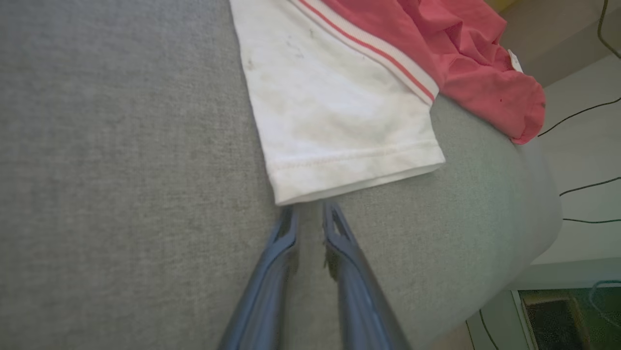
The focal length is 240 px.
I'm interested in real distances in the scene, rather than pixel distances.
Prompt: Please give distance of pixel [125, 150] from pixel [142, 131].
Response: 0.009 m

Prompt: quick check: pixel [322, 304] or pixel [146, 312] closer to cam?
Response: pixel [146, 312]

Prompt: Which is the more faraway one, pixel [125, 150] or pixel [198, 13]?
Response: pixel [198, 13]

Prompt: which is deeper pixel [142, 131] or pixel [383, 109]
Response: pixel [383, 109]

